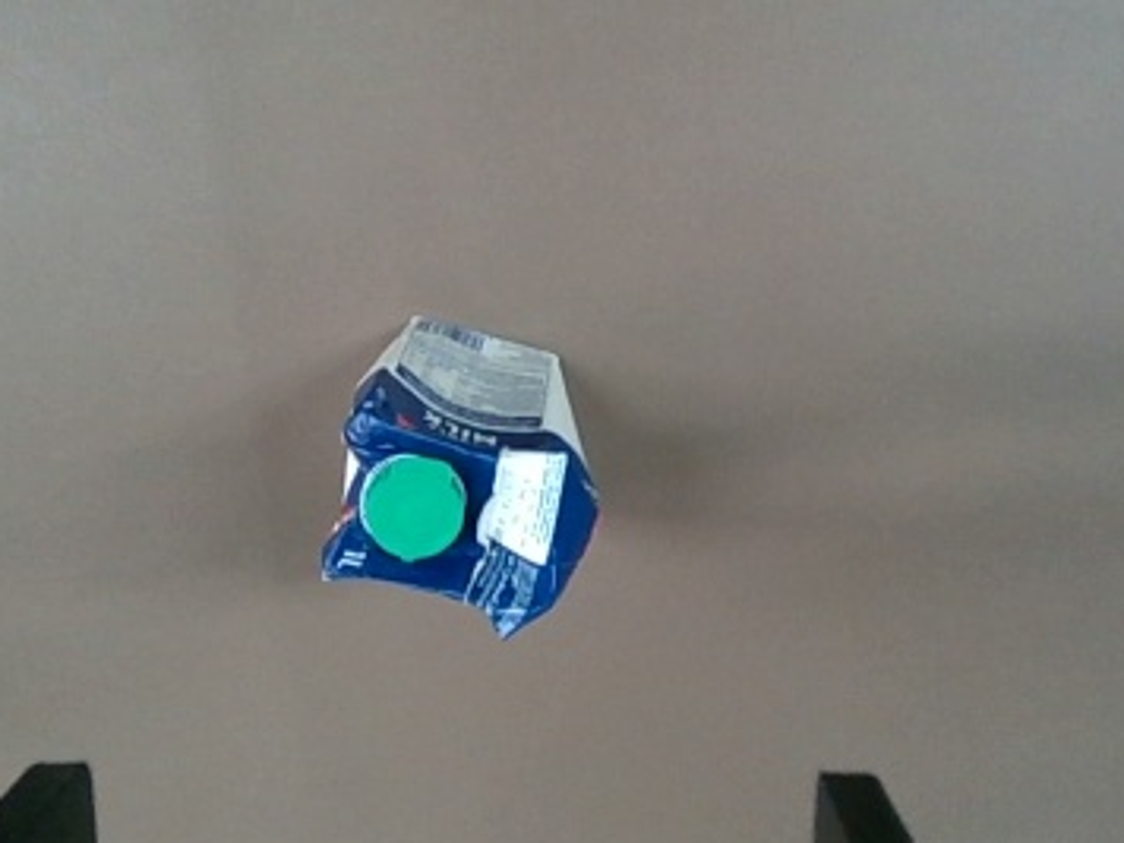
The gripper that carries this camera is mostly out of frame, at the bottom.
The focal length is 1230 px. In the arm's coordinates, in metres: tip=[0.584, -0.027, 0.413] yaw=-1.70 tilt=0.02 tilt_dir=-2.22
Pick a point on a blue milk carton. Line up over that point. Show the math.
Blue milk carton: pixel (465, 472)
Going straight down, the gripper lands at: (495, 457)
Gap right in the image ≈ -0.009 m
Gap up in the image ≈ -0.005 m
Image right, in the arm's axes = (cos(yaw), sin(yaw)) = (cos(-1.70), sin(-1.70)) = (-0.129, -0.992)
Image up, in the arm's axes = (-sin(yaw), cos(yaw)) = (0.992, -0.129)
Move = gap right × image right + gap up × image up = -0.009 × (-0.129, -0.992) + (-0.005) × (0.992, -0.129) = (-0.004, 0.010) m
Goal = tip + move = (0.584, -0.027) + (-0.004, 0.010) = (0.580, -0.017) m
Length of the move = √((-0.004)² + 0.010²) = 0.011 m
Lined up to begin with (within 0.02 m)? 0.011 < 0.02, so yes
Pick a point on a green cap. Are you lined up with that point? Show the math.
Green cap: pixel (408, 503)
Going straight down, the gripper lands at: (495, 457)
Gap right in the image ≈ -0.027 m
Gap up in the image ≈ -0.015 m
Image right, in the arm's axes = (cos(yaw), sin(yaw)) = (cos(-1.70), sin(-1.70)) = (-0.129, -0.992)
Image up, in the arm's axes = (-sin(yaw), cos(yaw)) = (0.992, -0.129)
Move = gap right × image right + gap up × image up = -0.027 × (-0.129, -0.992) + (-0.015) × (0.992, -0.129) = (-0.011, 0.029) m
Goal = tip + move = (0.584, -0.027) + (-0.011, 0.029) = (0.573, 0.002) m
Length of the move = √((-0.011)² + 0.029²) = 0.031 m
Lined up (within 0.02 m)? 0.031 ≥ 0.02, so no
